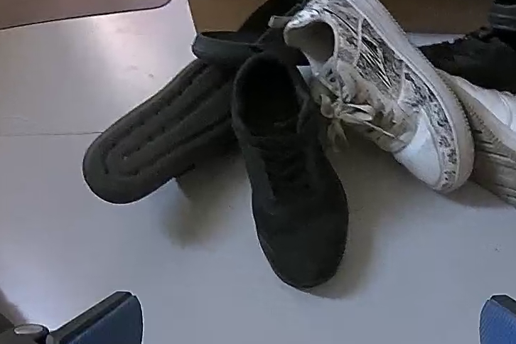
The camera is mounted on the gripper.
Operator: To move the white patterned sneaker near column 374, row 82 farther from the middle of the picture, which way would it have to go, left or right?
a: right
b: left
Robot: a
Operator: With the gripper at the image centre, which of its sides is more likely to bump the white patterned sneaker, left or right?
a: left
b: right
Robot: b
